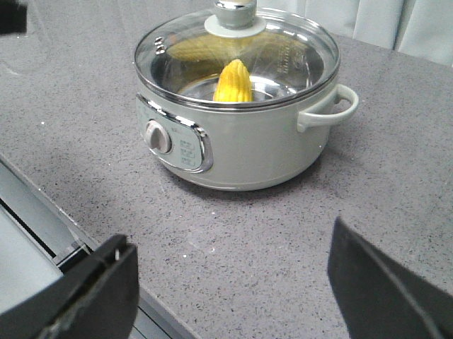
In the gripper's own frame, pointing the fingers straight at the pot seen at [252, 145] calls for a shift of 2.4 centimetres to the right and 3.8 centimetres down.
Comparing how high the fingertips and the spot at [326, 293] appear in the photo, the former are higher.
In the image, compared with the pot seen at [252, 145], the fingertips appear lower.
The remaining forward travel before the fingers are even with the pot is 24.1 centimetres.
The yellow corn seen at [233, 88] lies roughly 33.5 centimetres from the fingertips.
